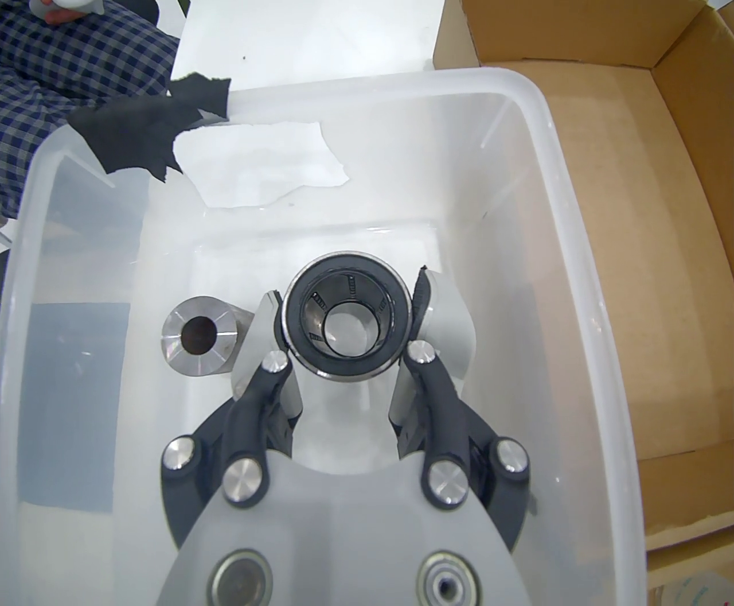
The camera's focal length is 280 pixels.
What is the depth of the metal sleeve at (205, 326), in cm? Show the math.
Physical span ≈ 3.7 cm
Opposite edges: (185, 375), (217, 298)
Apparent span = √((217 − 185)² + (375 − 298)²) = 83 px
Distance from the camera = focal length × physical span ÷ apparent span = 280 × 3.7 ÷ 83 = 12.5 cm
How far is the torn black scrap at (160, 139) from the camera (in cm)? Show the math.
Physical span ≈ 2.9 cm
Opposite edges: (147, 95), (169, 167)
Apparent span = √((169 − 147)² + (167 − 95)²) = 75 px
Distance from the camera = focal length × physical span ÷ apparent span = 280 × 2.9 ÷ 75 = 10.8 cm
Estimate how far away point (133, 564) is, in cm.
14.3
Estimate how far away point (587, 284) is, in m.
0.078
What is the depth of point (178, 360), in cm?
12.3
